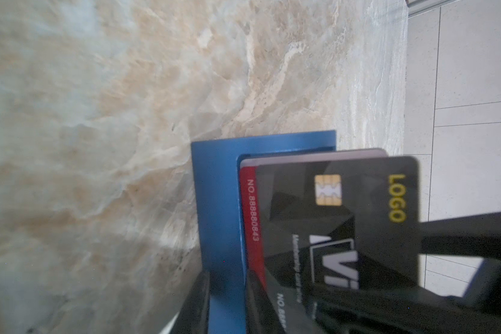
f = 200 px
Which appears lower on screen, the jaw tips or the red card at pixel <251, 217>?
The jaw tips.
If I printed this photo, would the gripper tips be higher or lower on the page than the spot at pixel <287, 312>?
Higher.
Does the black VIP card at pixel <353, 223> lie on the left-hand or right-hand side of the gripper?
Right.
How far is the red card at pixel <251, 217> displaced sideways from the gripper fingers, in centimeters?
1.2 centimeters right.
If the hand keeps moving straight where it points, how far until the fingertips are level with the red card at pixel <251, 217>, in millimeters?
6 millimeters.
